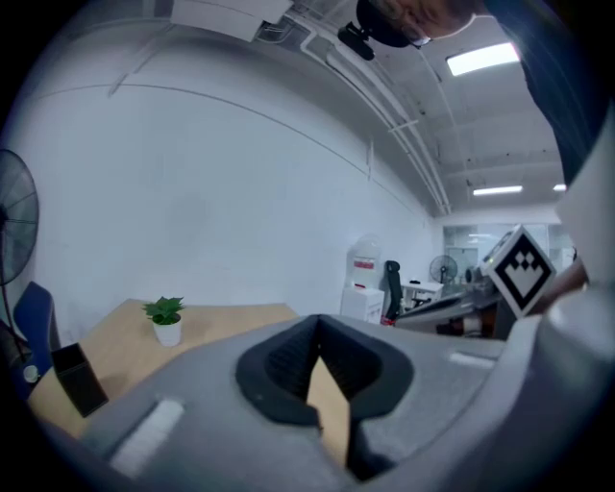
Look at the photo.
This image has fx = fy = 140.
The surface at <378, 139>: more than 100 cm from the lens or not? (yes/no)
yes
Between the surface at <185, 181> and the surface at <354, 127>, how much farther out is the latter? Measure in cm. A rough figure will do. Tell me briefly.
The surface at <354, 127> is farther by 90 cm.
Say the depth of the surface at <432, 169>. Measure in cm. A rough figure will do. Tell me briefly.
Roughly 190 cm.
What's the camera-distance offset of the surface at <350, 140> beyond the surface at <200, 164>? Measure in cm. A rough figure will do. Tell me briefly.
The surface at <350, 140> is 79 cm farther back.
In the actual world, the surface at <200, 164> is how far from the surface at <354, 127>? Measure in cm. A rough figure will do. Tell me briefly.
Somewhere around 181 cm.
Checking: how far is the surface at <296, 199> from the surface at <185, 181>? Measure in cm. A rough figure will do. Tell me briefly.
Estimated: 76 cm.
